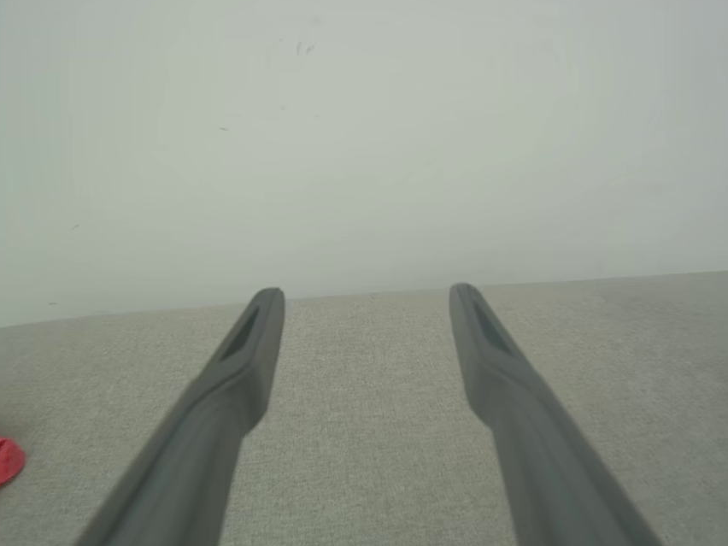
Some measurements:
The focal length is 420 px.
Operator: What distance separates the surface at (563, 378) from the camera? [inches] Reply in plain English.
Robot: In this image, the depth of the surface at (563, 378) is roughly 12.4 in.
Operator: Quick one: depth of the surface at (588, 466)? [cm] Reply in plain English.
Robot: From where the picture was taken, the surface at (588, 466) is about 5.9 cm away.
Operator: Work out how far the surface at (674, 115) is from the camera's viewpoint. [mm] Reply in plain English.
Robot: The z-distance from the camera to the surface at (674, 115) is 589 mm.
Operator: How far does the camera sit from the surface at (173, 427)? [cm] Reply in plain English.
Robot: The camera is separated from the surface at (173, 427) by 6.9 cm.
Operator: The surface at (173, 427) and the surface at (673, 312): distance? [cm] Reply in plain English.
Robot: The real-world distance between the surface at (173, 427) and the surface at (673, 312) is approximately 48.5 cm.
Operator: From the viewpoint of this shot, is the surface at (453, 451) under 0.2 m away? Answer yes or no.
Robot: No.
